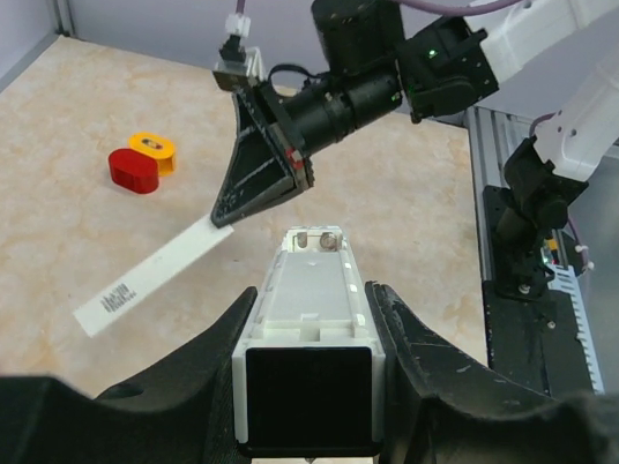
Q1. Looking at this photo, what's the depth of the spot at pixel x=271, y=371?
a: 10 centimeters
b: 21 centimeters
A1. a

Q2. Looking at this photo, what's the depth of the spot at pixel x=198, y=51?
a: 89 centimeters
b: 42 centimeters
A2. a

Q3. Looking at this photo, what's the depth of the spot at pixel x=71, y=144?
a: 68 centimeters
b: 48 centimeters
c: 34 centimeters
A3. a

